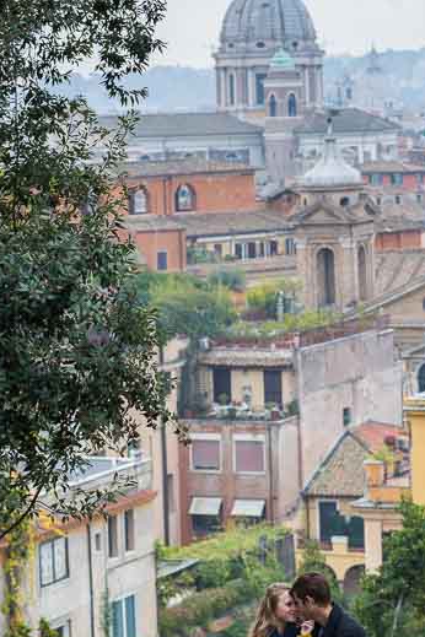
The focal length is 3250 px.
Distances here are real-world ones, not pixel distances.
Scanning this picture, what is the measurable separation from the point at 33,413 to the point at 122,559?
2548 inches

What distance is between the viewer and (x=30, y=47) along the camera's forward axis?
18.2m

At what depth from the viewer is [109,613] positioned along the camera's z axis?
77.7 metres

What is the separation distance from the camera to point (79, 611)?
74525 millimetres

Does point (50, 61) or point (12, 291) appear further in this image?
point (50, 61)

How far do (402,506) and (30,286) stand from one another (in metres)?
50.4

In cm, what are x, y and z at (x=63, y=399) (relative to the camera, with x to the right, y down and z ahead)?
(-71, 39, 1549)

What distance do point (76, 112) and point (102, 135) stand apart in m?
0.29

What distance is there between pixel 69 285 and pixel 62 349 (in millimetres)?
485

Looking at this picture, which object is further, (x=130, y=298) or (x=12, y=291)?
(x=130, y=298)

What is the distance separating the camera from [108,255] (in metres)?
16.1

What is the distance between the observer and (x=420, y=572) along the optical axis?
196ft

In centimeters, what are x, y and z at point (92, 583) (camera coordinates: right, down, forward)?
(-279, 618, 7575)

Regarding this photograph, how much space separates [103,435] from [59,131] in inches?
82.4

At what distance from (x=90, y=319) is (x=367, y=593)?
43865 millimetres

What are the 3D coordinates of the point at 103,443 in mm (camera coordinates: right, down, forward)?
(-579, 667, 17312)

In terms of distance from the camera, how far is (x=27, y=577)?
211 ft

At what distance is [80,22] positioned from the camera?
19017mm

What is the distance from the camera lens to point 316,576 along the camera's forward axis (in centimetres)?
1341

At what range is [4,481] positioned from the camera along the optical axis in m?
18.2
